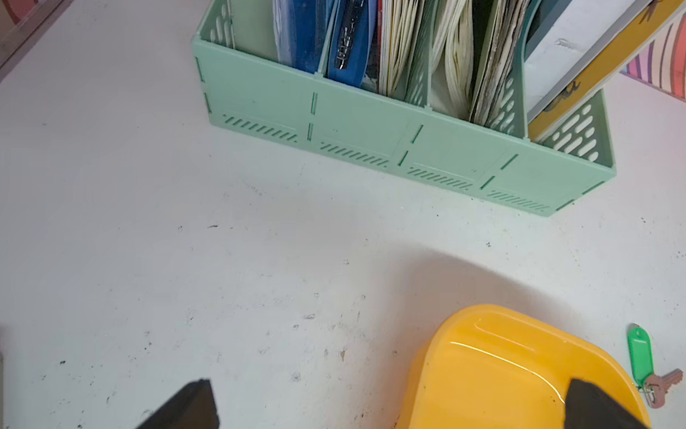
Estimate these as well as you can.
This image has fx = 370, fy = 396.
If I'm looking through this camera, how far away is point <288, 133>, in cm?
About 31.2 centimeters
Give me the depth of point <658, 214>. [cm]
About 37.9 centimeters
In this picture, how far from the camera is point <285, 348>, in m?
About 0.275 meters
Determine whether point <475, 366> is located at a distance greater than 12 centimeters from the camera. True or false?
True
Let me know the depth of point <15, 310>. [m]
About 0.262 meters
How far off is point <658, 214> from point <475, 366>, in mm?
About 286 millimeters
